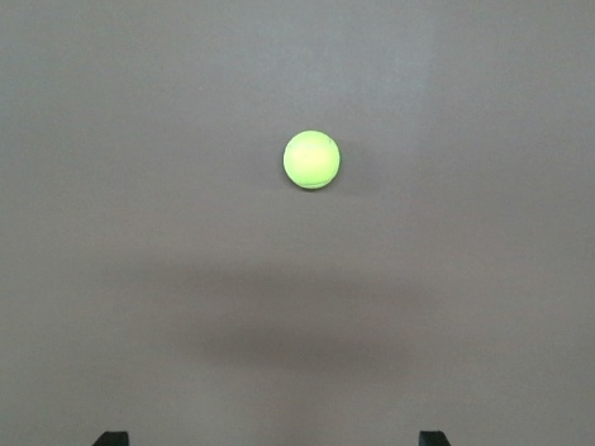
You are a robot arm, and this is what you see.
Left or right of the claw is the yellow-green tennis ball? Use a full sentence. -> To grasp the yellow-green tennis ball, the jaws have to slide right.
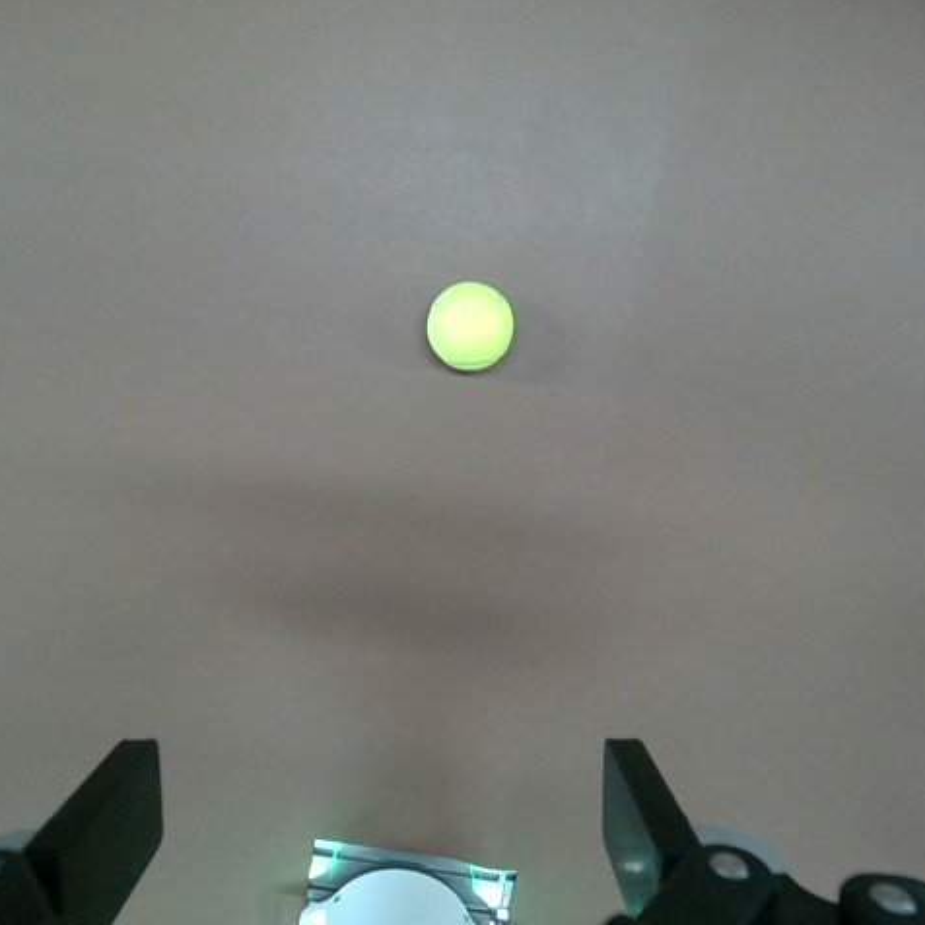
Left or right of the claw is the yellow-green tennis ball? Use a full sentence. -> To grasp the yellow-green tennis ball, the jaws have to slide right.
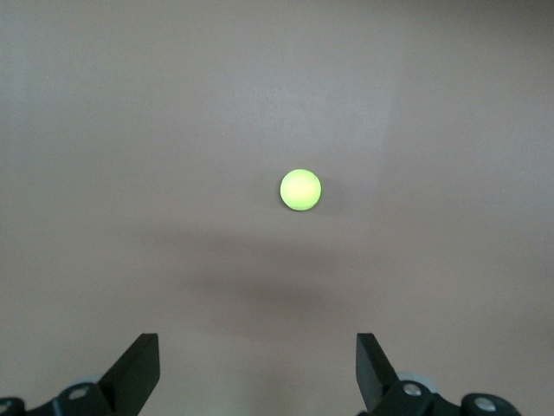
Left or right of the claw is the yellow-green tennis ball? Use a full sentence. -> To grasp the yellow-green tennis ball, the jaws have to slide right.
